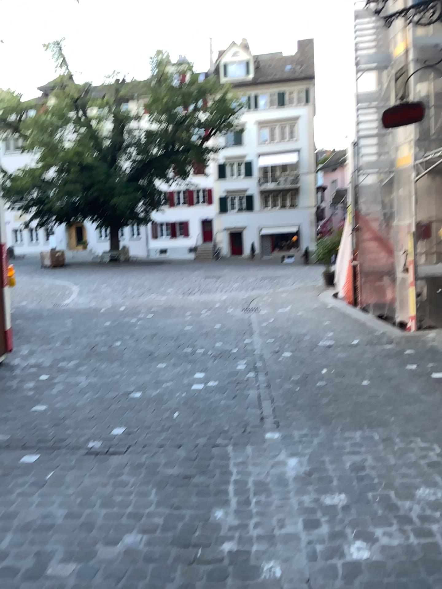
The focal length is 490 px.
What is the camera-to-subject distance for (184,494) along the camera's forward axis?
8.32 feet

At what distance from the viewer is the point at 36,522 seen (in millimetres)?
2328

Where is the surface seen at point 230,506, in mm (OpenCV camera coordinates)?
(50, 1073, 2404)

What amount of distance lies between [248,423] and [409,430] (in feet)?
3.57

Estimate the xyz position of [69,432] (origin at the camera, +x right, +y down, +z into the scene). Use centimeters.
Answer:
(-106, 102, 344)

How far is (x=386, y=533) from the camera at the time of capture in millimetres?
2135

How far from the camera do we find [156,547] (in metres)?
2.11

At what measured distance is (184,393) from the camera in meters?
4.12

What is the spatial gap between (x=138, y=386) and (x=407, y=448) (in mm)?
2285

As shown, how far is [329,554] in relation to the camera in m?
2.02

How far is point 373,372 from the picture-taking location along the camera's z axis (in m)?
4.70

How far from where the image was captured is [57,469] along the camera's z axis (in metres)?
2.89

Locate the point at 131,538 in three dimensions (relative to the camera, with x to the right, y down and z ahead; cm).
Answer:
(-39, 111, 217)

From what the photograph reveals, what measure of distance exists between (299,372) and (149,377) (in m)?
1.43

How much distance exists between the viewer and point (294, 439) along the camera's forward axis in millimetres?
3193

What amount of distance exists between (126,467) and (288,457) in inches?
37.7
